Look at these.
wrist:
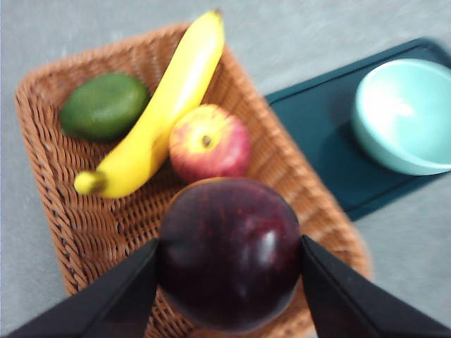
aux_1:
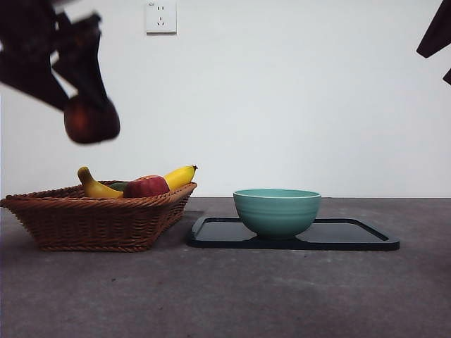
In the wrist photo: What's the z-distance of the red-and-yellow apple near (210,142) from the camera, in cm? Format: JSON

{"answer_cm": 26}

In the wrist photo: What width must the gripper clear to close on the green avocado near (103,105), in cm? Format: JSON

{"answer_cm": 6}

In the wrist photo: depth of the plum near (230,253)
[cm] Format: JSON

{"answer_cm": 10}

